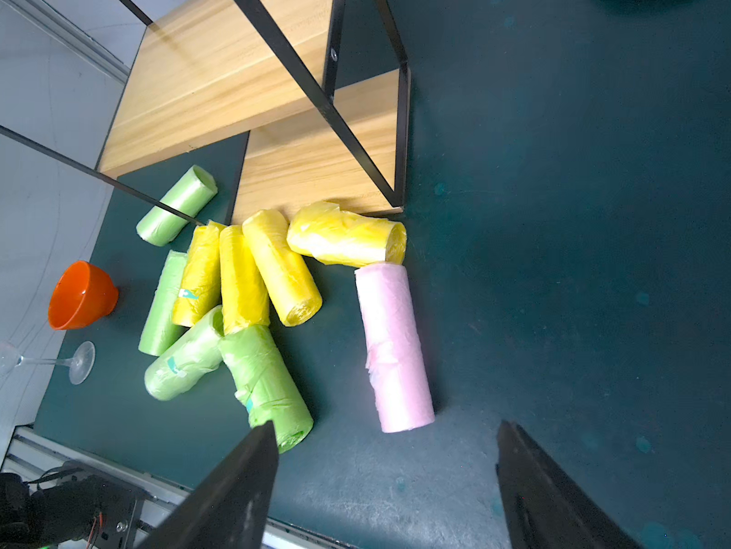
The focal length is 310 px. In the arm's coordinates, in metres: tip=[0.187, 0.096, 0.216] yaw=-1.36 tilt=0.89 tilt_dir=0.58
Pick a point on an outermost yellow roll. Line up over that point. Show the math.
Outermost yellow roll: pixel (296, 298)
Where the gripper would land: (478, 411)
Error right in the picture ≈ -0.178 m
Error up in the picture ≈ 0.105 m
Picture right, in the arm's axes = (cos(yaw), sin(yaw)) = (cos(-1.36), sin(-1.36)) = (0.209, -0.978)
Picture up, in the arm's axes = (-sin(yaw), cos(yaw)) = (0.978, 0.209)
Move = error right × picture right + error up × picture up = -0.178 × (0.209, -0.978) + 0.105 × (0.978, 0.209) = (0.065, 0.196) m
Target = tip + move = (0.187, 0.096) + (0.065, 0.196) = (0.252, 0.292) m
Distance to move = √(0.065² + 0.196²) = 0.206 m
Lined up before moving (within 0.02 m)? 0.206 ≥ 0.02, so no
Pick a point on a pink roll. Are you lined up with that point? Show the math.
Pink roll: pixel (396, 368)
Where the gripper would land: (478, 411)
Error right in the picture ≈ -0.059 m
Error up in the picture ≈ 0.032 m
Picture right, in the arm's axes = (cos(yaw), sin(yaw)) = (cos(-1.36), sin(-1.36)) = (0.209, -0.978)
Picture up, in the arm's axes = (-sin(yaw), cos(yaw)) = (0.978, 0.209)
Move = error right × picture right + error up × picture up = -0.059 × (0.209, -0.978) + 0.032 × (0.978, 0.209) = (0.019, 0.064) m
Target = tip + move = (0.187, 0.096) + (0.019, 0.064) = (0.206, 0.160) m
Distance to move = √(0.019² + 0.064²) = 0.067 m
Lined up (within 0.02 m)? 0.067 ≥ 0.02, so no
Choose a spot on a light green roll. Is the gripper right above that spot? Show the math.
Light green roll: pixel (268, 395)
Where the gripper would land: (478, 411)
Error right in the picture ≈ -0.198 m
Error up in the picture ≈ 0.011 m
Picture right, in the arm's axes = (cos(yaw), sin(yaw)) = (cos(-1.36), sin(-1.36)) = (0.209, -0.978)
Picture up, in the arm's axes = (-sin(yaw), cos(yaw)) = (0.978, 0.209)
Move = error right × picture right + error up × picture up = -0.198 × (0.209, -0.978) + 0.011 × (0.978, 0.209) = (-0.031, 0.196) m
Target = tip + move = (0.187, 0.096) + (-0.031, 0.196) = (0.156, 0.292) m
Distance to move = √((-0.031)² + 0.196²) = 0.198 m
Lined up (within 0.02 m)? 0.198 ≥ 0.02, so no
